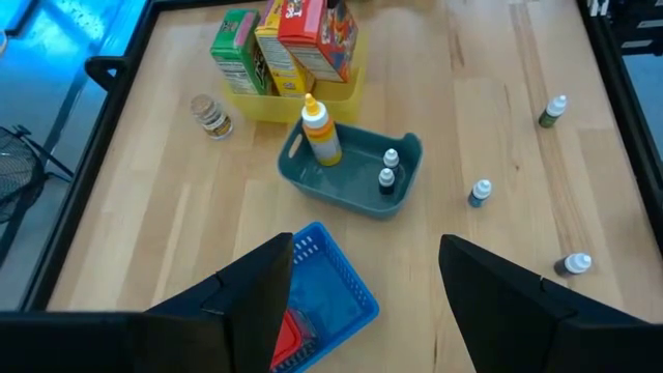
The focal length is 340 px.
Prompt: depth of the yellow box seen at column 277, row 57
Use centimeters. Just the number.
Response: 41.6

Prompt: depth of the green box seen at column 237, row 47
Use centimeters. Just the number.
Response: 38.8

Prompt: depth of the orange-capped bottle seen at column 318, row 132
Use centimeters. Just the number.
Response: 37.7

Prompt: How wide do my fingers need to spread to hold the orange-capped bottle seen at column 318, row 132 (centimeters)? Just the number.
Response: 3.4

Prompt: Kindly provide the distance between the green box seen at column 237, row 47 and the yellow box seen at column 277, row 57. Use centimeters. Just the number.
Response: 5.0

